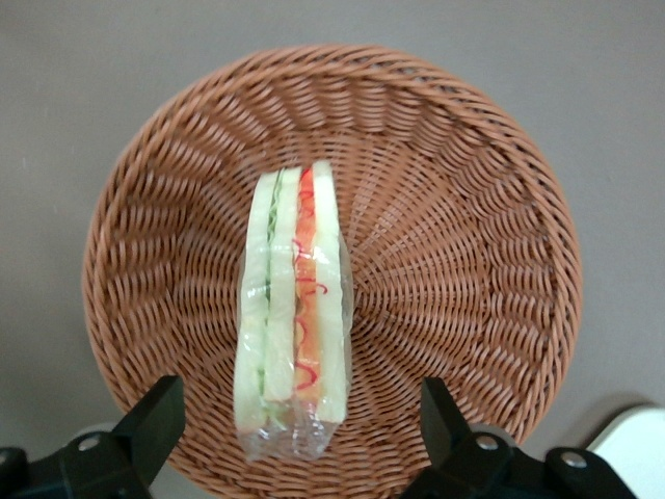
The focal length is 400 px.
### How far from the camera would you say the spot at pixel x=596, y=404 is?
About 302 millimeters.

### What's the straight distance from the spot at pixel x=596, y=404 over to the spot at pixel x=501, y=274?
That's roughly 139 millimeters.

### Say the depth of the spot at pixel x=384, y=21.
It's about 260 millimeters away.

